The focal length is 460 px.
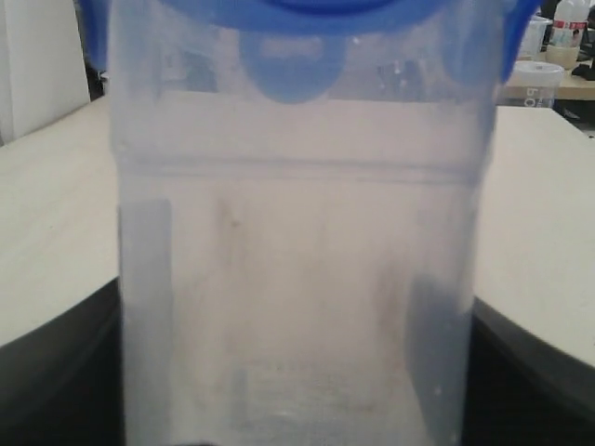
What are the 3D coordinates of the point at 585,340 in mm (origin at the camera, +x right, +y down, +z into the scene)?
(165, 79, 264)

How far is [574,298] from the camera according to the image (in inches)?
11.73

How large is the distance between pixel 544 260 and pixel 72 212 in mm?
374

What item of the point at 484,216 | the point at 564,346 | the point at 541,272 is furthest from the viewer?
the point at 484,216

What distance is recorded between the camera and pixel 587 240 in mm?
361

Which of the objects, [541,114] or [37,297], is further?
[541,114]

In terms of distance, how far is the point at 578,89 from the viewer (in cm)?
89.3

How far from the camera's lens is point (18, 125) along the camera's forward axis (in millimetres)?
560

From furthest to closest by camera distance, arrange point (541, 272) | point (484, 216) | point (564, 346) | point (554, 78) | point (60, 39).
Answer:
point (554, 78) → point (60, 39) → point (484, 216) → point (541, 272) → point (564, 346)

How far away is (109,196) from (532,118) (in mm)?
557

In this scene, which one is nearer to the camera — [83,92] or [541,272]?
[541,272]

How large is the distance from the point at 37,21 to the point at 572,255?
2.124ft

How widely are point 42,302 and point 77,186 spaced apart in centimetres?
17.1

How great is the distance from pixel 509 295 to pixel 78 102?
62.8cm

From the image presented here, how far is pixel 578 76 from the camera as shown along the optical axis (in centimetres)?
96.9

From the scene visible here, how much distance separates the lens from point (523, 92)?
847 millimetres

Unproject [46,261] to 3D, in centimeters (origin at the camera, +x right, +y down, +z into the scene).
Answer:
(-17.5, 4.2, 32.4)

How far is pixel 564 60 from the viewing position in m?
1.020

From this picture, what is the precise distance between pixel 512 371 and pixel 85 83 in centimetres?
73.9

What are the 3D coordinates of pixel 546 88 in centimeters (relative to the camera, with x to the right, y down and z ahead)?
(45.5, -20.6, 84.0)

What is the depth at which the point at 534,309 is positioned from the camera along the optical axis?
289 mm

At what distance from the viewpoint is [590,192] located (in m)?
0.433
